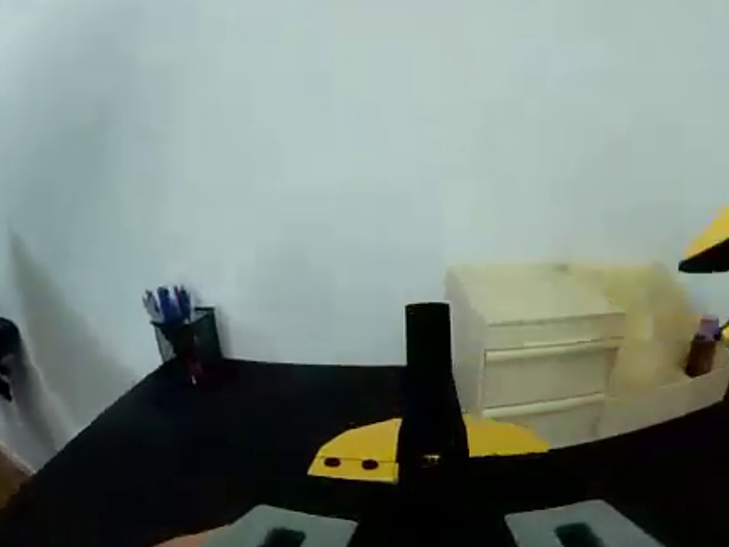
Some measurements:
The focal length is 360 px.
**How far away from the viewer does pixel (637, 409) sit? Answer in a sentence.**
The camera is separated from pixel (637, 409) by 0.267 m.

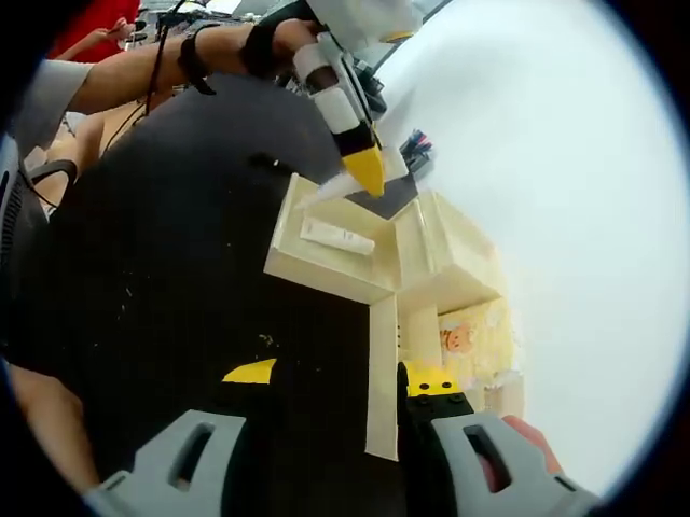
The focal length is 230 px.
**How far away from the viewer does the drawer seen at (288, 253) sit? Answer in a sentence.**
The camera is separated from the drawer seen at (288, 253) by 0.227 m.

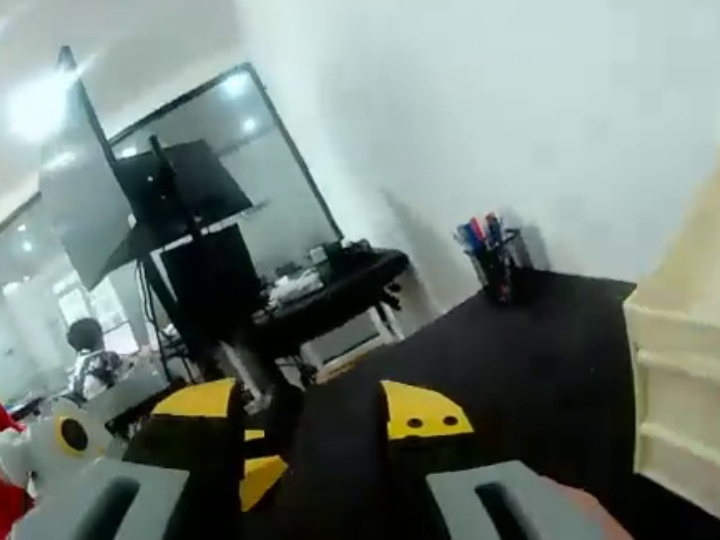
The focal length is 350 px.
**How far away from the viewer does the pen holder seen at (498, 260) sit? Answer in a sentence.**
The camera is separated from the pen holder seen at (498, 260) by 0.505 m.

